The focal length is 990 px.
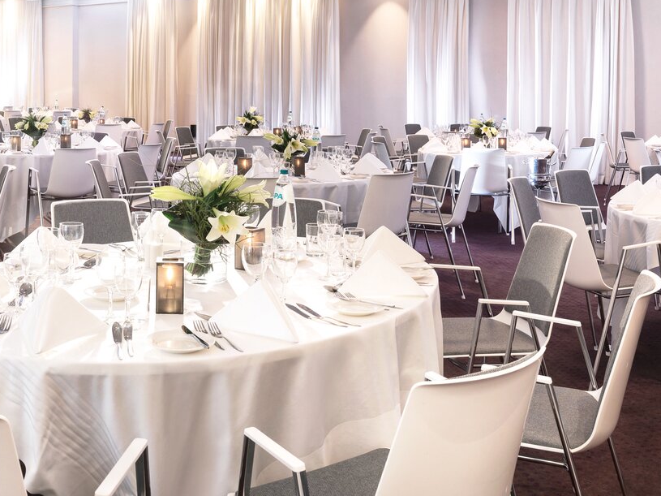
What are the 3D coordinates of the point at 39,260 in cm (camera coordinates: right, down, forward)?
(-89, 4, 296)

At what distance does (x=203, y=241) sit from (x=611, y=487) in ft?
5.92

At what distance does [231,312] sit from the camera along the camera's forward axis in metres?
2.61

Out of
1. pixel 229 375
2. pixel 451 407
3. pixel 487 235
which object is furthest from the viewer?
pixel 487 235

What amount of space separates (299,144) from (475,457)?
16.9ft

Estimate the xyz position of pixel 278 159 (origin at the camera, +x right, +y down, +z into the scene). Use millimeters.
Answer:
(-430, -726, 8092)

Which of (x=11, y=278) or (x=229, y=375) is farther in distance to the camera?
(x=11, y=278)

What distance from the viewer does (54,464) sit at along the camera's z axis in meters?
2.37

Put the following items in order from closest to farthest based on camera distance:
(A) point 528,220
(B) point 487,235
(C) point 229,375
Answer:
(C) point 229,375 < (A) point 528,220 < (B) point 487,235

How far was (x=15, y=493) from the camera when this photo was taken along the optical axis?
175 centimetres

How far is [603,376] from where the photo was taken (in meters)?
4.96

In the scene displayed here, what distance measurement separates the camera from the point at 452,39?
1530cm

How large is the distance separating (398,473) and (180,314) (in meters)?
1.04

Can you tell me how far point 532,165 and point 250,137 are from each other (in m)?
3.03

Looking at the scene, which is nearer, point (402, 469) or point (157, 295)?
point (402, 469)

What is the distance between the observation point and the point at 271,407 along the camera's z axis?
2506 mm

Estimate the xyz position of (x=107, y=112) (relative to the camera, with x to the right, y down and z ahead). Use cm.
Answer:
(-457, -277, 1993)

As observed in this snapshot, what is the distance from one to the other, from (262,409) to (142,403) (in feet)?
1.02

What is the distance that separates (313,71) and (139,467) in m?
15.0

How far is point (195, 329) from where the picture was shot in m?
2.59

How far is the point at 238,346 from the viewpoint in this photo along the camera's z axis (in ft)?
8.16

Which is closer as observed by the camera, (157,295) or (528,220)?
(157,295)

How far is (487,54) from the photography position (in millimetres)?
15392
